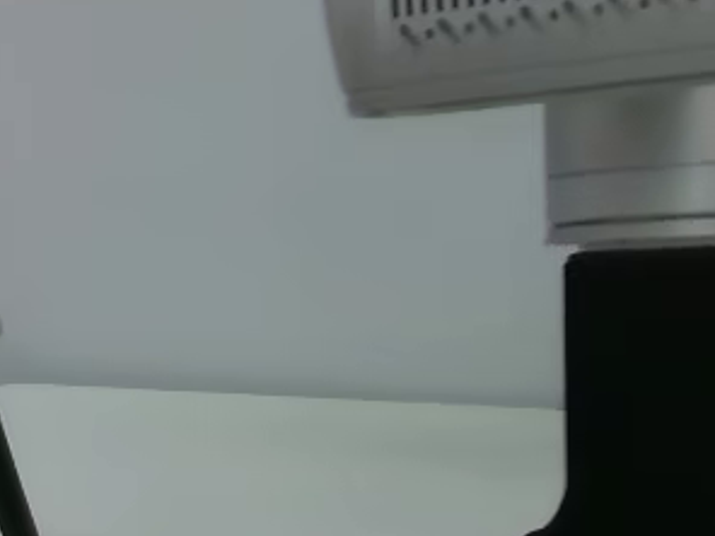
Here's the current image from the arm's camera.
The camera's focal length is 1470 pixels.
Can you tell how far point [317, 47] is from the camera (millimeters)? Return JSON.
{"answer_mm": 863}
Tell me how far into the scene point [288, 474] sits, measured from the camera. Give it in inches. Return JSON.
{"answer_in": 30}
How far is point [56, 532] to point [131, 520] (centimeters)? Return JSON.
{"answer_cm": 4}
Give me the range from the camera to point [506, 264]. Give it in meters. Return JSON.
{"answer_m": 0.87}
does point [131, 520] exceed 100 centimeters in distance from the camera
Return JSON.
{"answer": false}
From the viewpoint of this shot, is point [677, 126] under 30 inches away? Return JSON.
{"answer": true}
